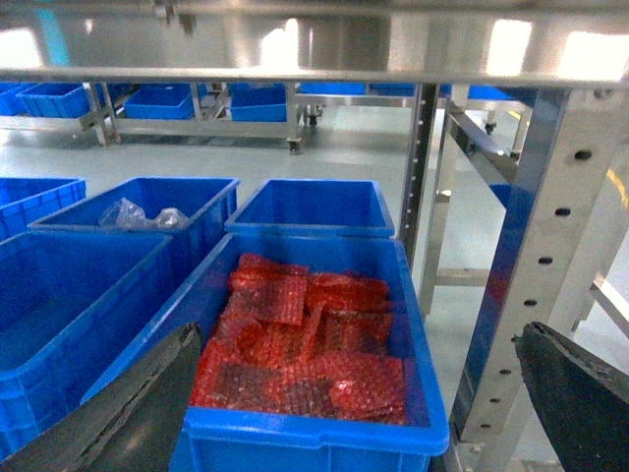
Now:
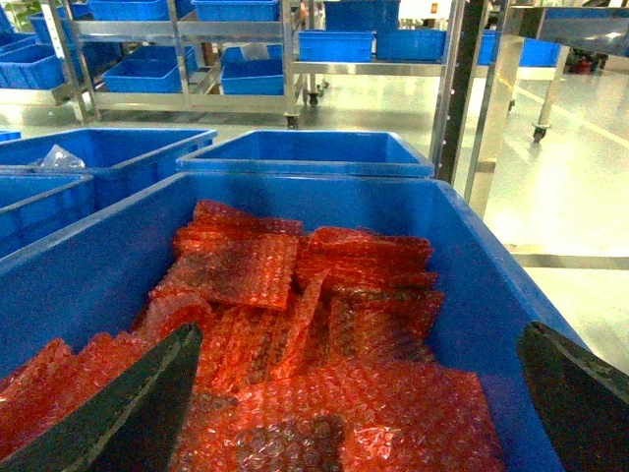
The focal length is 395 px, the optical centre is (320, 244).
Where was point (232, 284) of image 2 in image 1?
[269, 310]
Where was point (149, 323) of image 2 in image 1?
[225, 333]
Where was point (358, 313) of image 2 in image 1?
[342, 326]
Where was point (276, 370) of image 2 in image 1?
[298, 357]
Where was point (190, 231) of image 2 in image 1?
[238, 274]
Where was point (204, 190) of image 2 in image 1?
[245, 244]
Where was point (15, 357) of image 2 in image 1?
hidden
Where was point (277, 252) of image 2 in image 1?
[294, 289]
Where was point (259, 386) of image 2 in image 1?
[291, 365]
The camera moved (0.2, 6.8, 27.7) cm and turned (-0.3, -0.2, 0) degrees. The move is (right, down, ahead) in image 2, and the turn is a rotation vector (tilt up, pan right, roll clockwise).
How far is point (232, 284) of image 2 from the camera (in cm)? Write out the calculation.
Same point in image 1: (269, 310)
Lens distortion: small
Corrected for the turn = (269, 310) rotated by (0.3, 0.2, 0) degrees = (270, 308)
Shift in x = 270 − 232 = 38 px
Pixels from centre = 270 − 320 = -50 px
Depth = (focal length × move right − pixels from centre × move ahead) ÷ shift = (395 × 0.2 − (-50) × 27.7) ÷ 38 = (79 − (-1385)) ÷ 38 = 1464 ÷ 38 = 38.5 cm
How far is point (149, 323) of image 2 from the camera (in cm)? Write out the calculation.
Same point in image 1: (225, 333)
Lens distortion: small
Corrected for the turn = (225, 333) rotated by (0.3, 0.2, 0) degrees = (227, 331)
Shift in x = 227 − 149 = 78 px
Pixels from centre = 227 − 320 = -93 px
Depth = (focal length × move right − pixels from centre × move ahead) ÷ shift = (395 × 0.2 − (-93) × 27.7) ÷ 78 = (79 − (-2576.1)) ÷ 78 = 2655.1 ÷ 78 = 34.0 cm
